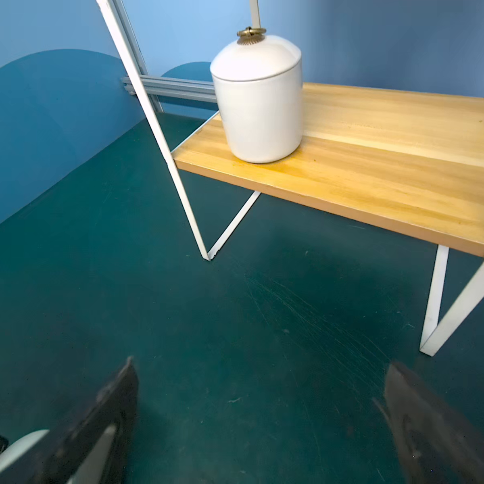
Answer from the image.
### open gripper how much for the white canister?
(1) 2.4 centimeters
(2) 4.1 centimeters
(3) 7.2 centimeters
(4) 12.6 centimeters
(3) 7.2 centimeters

